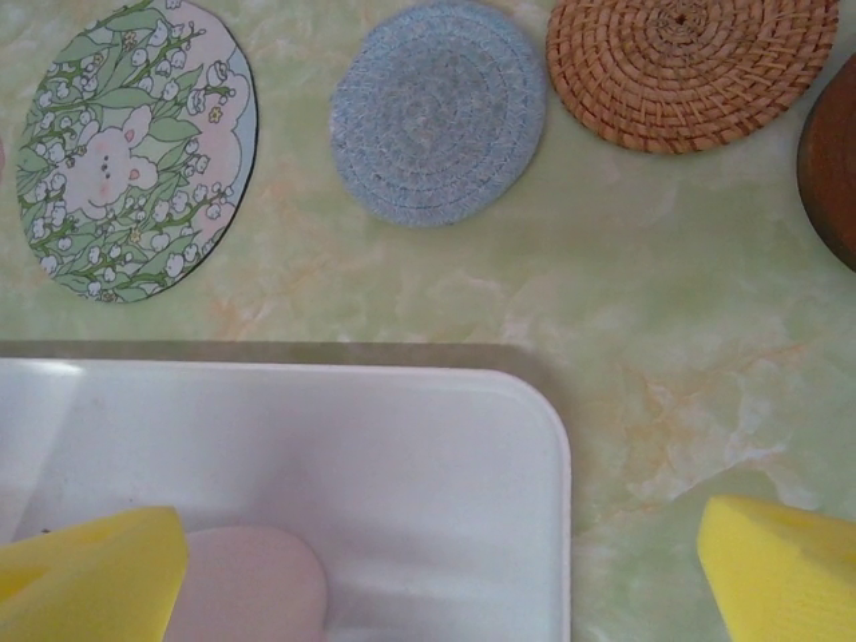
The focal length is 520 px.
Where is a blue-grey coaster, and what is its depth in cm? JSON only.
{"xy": [442, 96], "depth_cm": 23.8}
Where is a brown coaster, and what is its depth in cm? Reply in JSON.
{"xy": [827, 146], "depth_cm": 18.7}
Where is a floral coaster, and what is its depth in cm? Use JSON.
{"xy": [138, 150], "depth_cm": 29.8}
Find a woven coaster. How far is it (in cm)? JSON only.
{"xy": [666, 76], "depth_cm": 21.0}
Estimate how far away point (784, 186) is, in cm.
19.8
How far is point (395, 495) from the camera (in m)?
0.23
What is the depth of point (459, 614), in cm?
21.7
